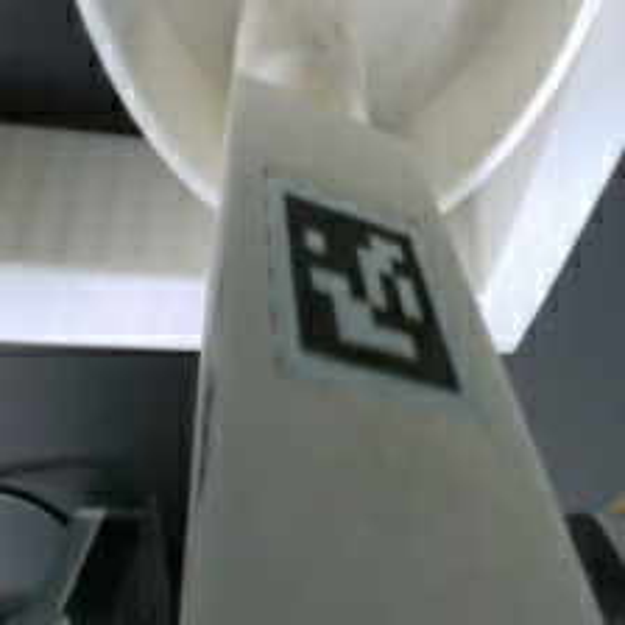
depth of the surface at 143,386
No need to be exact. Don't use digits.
Twenty centimetres.
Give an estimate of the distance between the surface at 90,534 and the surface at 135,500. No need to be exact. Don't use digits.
Twenty centimetres.
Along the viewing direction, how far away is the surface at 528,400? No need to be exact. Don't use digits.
Twenty-three centimetres.
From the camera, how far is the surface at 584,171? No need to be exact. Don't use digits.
Eleven centimetres.
